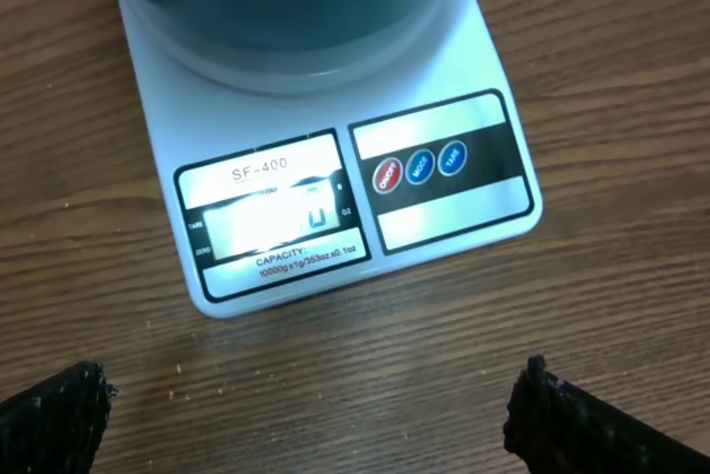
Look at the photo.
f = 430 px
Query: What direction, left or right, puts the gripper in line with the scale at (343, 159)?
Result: Right.
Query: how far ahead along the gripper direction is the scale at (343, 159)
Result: 0.101 metres.
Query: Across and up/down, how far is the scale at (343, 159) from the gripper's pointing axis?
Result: 0.011 metres right; 0.024 metres up.
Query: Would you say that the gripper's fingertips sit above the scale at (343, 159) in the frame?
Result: No.
